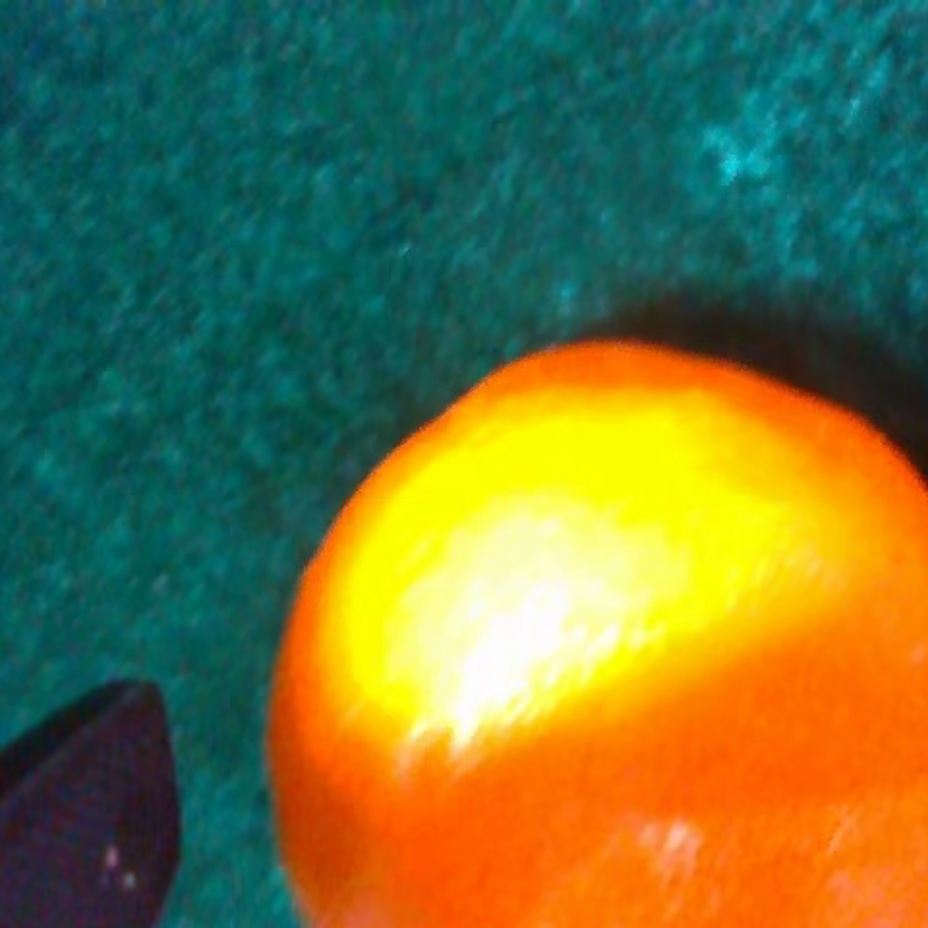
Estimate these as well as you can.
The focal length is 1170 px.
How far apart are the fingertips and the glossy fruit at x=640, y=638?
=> 2.8 cm
